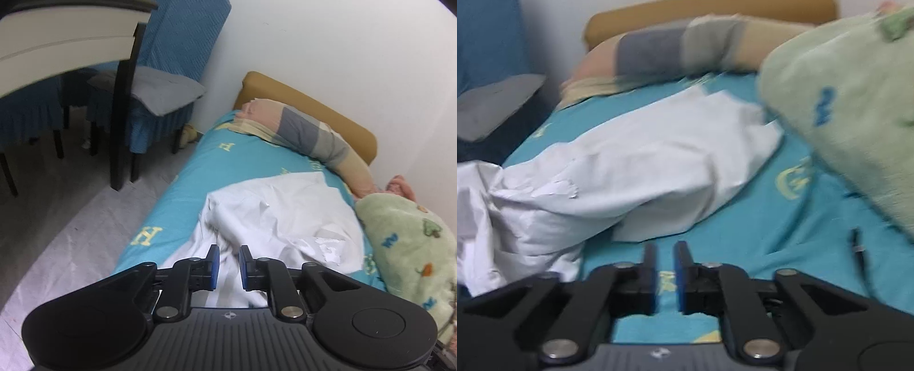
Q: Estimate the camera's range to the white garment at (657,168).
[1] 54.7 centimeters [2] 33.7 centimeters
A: 2
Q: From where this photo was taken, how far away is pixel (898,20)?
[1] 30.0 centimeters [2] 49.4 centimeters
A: 1
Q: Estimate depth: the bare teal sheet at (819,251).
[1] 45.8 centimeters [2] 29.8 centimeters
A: 2
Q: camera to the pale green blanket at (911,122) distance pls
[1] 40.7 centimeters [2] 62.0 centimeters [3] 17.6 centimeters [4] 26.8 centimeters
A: 4
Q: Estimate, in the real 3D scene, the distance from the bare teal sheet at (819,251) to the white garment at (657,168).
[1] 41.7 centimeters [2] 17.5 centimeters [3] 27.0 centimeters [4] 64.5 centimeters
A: 2
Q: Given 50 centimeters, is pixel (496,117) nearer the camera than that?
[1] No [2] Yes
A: 1
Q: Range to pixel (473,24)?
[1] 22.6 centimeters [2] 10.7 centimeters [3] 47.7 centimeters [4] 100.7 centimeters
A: 4
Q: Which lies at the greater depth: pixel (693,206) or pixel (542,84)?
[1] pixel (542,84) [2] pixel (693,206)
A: 1
